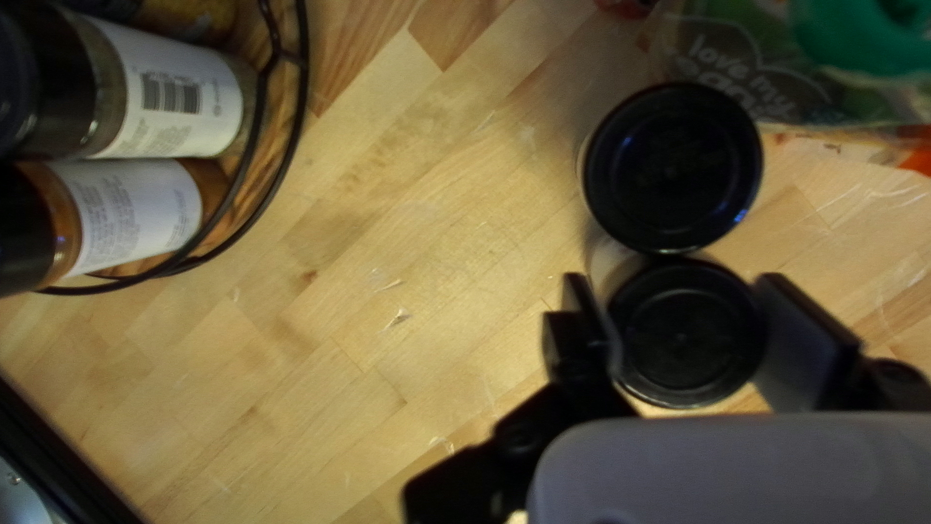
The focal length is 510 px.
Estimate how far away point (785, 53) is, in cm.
12.5
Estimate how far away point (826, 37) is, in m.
0.080
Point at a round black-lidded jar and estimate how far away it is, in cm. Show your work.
Position in the image: (685, 335)
Endpoints: (676, 259), (702, 406)
Size in pixels = sqrt((702 - 676)^2 + (406 - 259)^2) = 149 px
Actual size: about 4.3 cm
Distance = focal length * actual size / size in pixels = 510 * 4.3 / 149 = 14.7 cm
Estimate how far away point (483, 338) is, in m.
0.264
